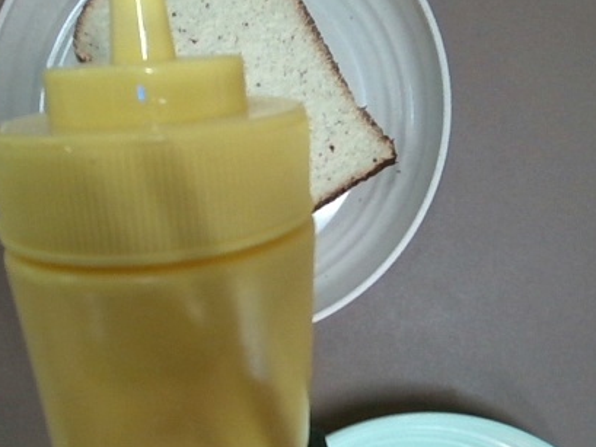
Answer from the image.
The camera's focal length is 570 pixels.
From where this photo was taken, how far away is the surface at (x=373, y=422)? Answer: Approximately 24.6 cm.
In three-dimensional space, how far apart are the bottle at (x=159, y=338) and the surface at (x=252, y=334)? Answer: Estimated: 1.5 cm.
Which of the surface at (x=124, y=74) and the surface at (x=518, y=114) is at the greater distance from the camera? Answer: The farther one is the surface at (x=518, y=114).
